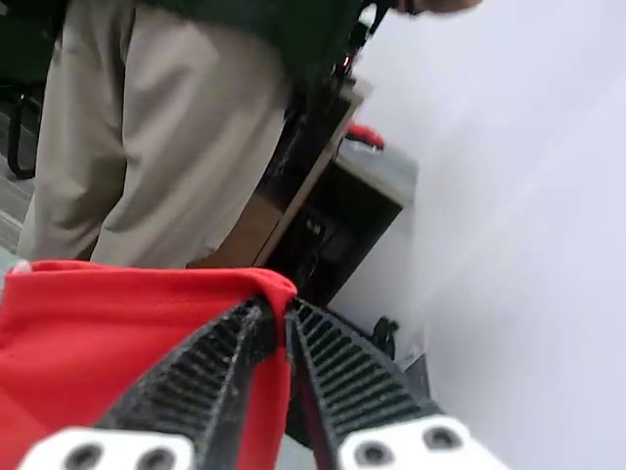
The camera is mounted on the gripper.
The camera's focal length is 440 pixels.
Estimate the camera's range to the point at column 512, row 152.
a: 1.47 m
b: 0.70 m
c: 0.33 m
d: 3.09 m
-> a: 1.47 m
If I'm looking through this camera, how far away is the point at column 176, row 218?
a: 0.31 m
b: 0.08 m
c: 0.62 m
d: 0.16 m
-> c: 0.62 m
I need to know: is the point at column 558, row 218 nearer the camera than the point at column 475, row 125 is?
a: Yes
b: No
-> a: Yes
